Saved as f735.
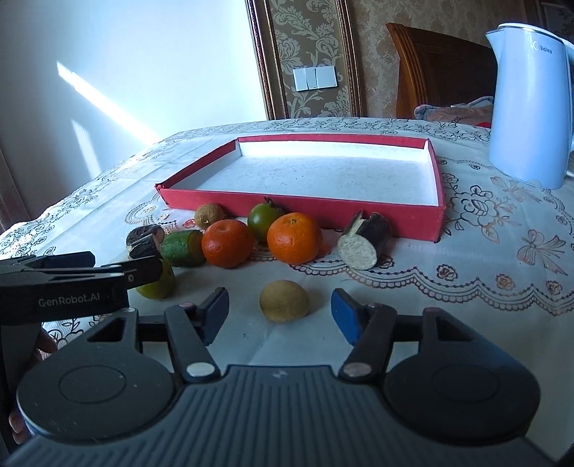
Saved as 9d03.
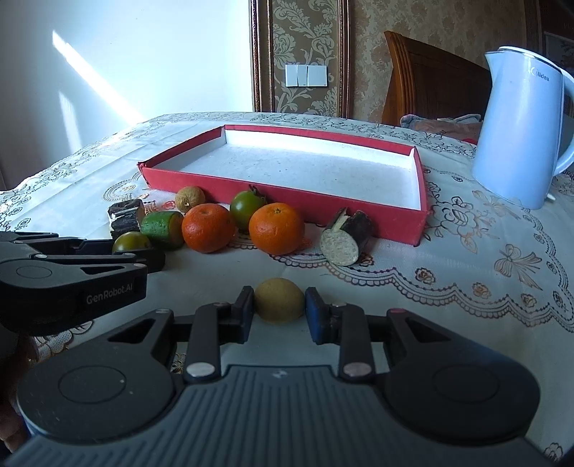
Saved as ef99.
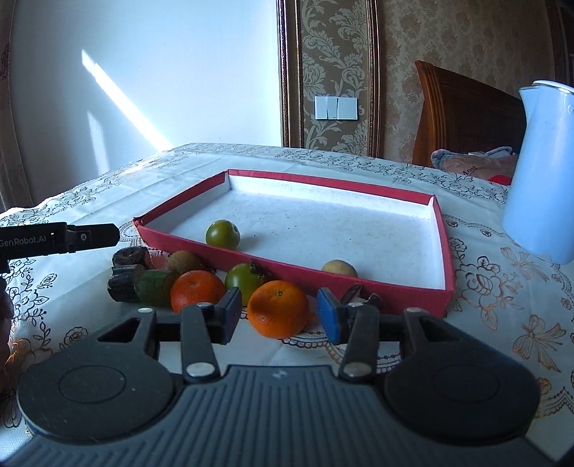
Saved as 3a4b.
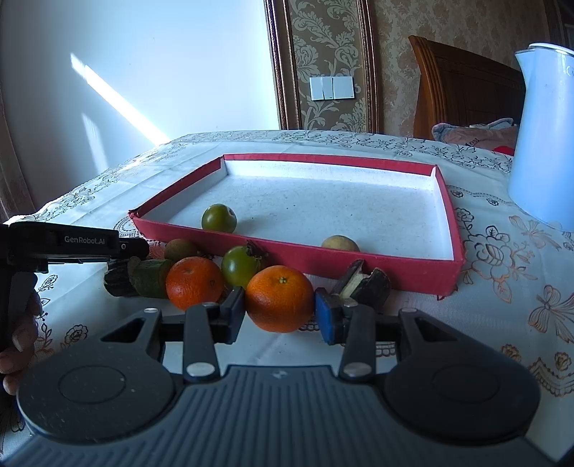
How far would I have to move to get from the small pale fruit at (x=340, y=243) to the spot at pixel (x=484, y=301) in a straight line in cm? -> 12.7 cm.
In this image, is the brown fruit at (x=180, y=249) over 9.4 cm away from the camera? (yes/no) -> Yes.
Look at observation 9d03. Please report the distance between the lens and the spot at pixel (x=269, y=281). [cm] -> 14.0 cm.
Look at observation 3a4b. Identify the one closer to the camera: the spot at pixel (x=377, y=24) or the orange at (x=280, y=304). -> The orange at (x=280, y=304).
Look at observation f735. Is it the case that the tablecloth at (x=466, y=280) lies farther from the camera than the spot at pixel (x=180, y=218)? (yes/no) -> No.
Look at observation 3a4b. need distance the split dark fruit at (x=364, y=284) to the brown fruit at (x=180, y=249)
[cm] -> 15.7 cm.
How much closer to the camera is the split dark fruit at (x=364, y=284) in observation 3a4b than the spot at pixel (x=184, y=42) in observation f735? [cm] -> 61.8 cm.
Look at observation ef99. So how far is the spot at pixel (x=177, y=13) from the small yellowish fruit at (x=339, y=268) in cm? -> 107.0 cm.
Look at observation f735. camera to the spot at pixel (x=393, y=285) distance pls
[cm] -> 17.4 cm.
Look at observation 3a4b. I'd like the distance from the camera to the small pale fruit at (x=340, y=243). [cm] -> 19.5 cm.
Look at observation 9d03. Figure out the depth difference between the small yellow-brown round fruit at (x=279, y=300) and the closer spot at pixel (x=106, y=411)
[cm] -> 9.5 cm.
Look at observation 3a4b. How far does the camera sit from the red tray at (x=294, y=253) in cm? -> 19.4 cm.
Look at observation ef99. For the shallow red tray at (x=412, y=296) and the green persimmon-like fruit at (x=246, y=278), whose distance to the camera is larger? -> The green persimmon-like fruit.
